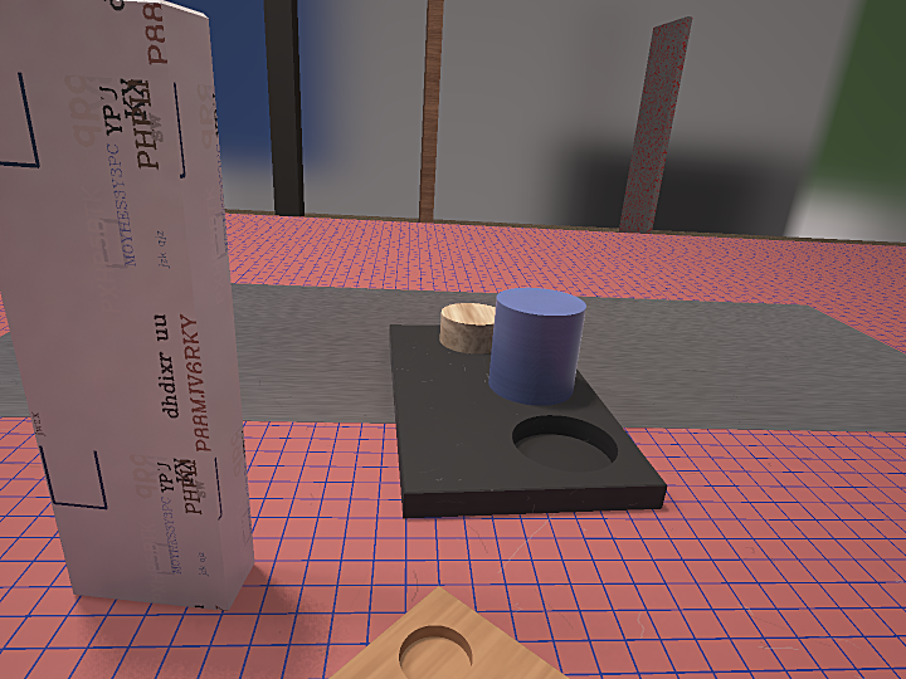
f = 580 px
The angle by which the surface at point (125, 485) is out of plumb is 0 deg.
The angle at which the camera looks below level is 22 deg.
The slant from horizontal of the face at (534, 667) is 0 deg.
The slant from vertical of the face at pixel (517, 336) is 0 deg.
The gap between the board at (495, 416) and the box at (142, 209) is 5.1 cm.
